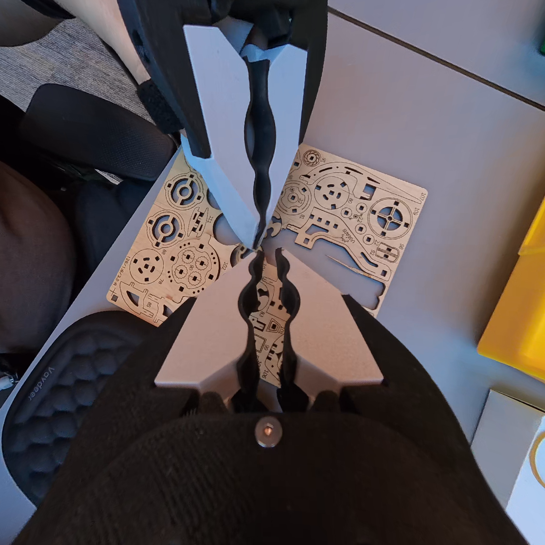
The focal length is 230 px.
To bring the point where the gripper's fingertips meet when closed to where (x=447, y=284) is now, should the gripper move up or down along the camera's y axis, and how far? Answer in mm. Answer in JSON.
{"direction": "down", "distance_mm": 21}

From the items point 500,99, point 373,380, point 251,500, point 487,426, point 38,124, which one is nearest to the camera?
point 251,500

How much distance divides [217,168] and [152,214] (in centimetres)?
9.6

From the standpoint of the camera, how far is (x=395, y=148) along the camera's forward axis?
169 millimetres

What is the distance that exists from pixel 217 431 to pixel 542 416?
167 millimetres

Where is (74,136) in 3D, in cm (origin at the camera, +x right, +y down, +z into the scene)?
(-27.0, -18.5, 31.2)

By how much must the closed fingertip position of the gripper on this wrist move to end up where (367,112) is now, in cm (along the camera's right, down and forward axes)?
(7.3, -10.8, 2.0)

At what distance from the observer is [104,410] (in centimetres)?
5.8

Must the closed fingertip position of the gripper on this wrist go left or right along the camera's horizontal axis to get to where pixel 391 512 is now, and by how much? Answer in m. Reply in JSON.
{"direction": "right", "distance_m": 0.022}

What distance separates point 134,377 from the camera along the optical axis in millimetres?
65

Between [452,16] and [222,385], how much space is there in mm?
313

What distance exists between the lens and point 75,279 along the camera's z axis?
30.1 cm

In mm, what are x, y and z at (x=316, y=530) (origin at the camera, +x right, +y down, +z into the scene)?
(7, 43, 38)

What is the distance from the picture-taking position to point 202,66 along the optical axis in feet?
0.28

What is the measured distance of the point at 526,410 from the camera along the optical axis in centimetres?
12.3

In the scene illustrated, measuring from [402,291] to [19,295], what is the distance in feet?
1.18

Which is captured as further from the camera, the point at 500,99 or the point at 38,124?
the point at 38,124

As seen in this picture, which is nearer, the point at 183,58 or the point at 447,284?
the point at 183,58

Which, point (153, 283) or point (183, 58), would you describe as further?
point (153, 283)

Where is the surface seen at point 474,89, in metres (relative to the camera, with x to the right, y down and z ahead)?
(0.149, -0.135, 0.169)

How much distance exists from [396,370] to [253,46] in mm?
151

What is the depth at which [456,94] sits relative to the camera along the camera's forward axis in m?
0.17

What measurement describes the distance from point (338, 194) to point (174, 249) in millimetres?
127

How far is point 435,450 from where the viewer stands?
0.05m

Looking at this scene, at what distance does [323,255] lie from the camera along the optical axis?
0.16m

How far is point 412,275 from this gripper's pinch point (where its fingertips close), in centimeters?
10.0

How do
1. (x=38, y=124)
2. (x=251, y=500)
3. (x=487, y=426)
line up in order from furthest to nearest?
(x=38, y=124) > (x=487, y=426) > (x=251, y=500)
